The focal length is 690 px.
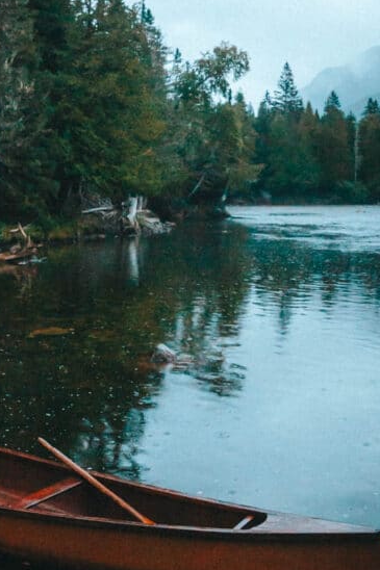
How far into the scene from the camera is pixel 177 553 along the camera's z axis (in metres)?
6.31

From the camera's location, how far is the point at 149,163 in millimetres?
51552

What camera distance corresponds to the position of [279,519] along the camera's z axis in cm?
655

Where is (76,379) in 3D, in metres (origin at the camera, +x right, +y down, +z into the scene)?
(-2.46, 2.03, 14.74)

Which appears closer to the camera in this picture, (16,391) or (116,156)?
(16,391)

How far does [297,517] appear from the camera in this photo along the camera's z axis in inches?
260

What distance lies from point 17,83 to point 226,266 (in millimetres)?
14731

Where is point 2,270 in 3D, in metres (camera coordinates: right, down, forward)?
(-8.61, -0.65, 30.97)

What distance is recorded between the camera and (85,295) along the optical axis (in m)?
25.0

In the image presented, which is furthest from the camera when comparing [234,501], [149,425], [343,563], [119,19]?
[119,19]

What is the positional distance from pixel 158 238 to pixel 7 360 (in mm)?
34988

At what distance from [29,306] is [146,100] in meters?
29.5

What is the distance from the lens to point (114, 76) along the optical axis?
44.9 meters

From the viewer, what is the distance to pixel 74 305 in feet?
75.9

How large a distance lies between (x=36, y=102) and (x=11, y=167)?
409 centimetres

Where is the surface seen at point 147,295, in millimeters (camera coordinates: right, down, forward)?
(-1606, 399, 25354)

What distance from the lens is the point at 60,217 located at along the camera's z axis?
4533 cm

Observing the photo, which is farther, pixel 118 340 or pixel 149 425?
pixel 118 340

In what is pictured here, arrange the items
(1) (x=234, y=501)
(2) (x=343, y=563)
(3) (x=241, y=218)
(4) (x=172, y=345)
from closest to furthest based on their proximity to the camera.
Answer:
(2) (x=343, y=563), (1) (x=234, y=501), (4) (x=172, y=345), (3) (x=241, y=218)

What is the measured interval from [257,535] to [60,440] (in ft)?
19.5

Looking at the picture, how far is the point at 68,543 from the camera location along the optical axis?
6.71m

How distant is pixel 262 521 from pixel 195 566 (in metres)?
0.76

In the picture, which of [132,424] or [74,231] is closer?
[132,424]
